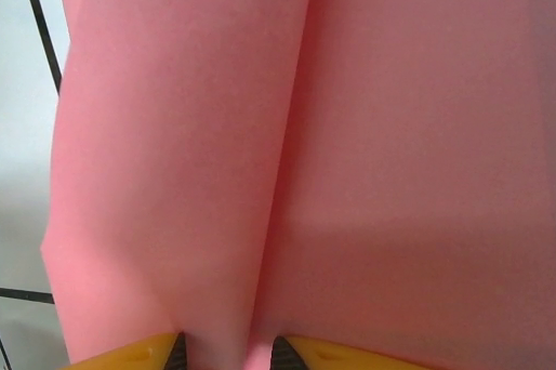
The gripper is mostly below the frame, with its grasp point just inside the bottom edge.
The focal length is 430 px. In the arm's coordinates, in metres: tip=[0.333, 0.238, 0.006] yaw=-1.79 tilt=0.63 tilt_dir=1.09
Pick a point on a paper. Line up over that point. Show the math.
Paper: pixel (414, 65)
Going straight down, the gripper lands at: (237, 352)
Error right in the image: about 0.031 m
Error up in the image: about 0.059 m
Image right, in the arm's axes = (cos(yaw), sin(yaw)) = (cos(-1.79), sin(-1.79)) = (-0.217, -0.976)
Image up, in the arm's axes = (-sin(yaw), cos(yaw)) = (0.976, -0.217)
Move = error right * image right + error up * image up = 0.031 * (-0.217, -0.976) + 0.059 * (0.976, -0.217) = (0.051, -0.043) m
Target = tip + move = (0.333, 0.238) + (0.051, -0.043) = (0.384, 0.195) m
Length of the move = sqrt(0.051^2 + (-0.043)^2) = 0.067 m
Lined up already (within 0.02 m)? 0.067 >= 0.02, so no
